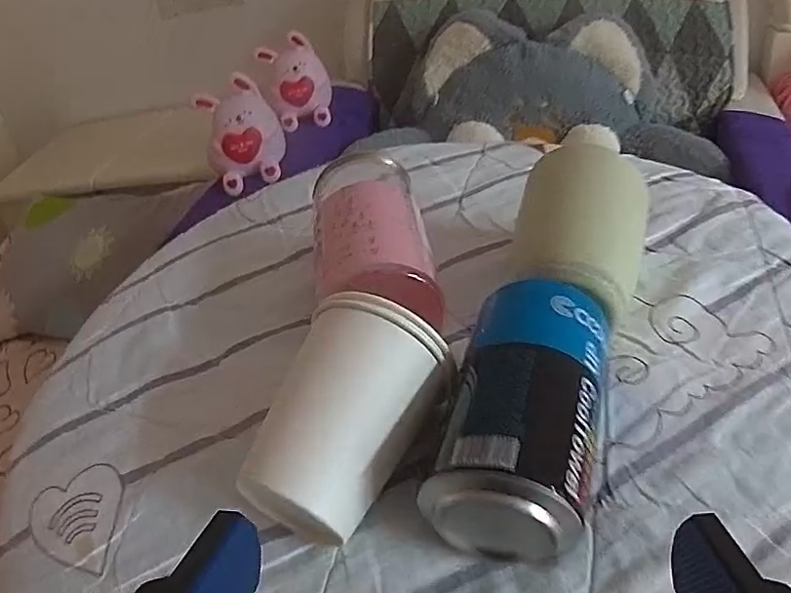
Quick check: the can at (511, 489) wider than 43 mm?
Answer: Yep
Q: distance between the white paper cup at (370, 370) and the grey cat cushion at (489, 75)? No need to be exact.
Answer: 791 mm
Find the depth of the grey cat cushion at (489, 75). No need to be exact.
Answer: 882 mm
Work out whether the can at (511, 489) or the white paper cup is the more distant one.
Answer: The white paper cup
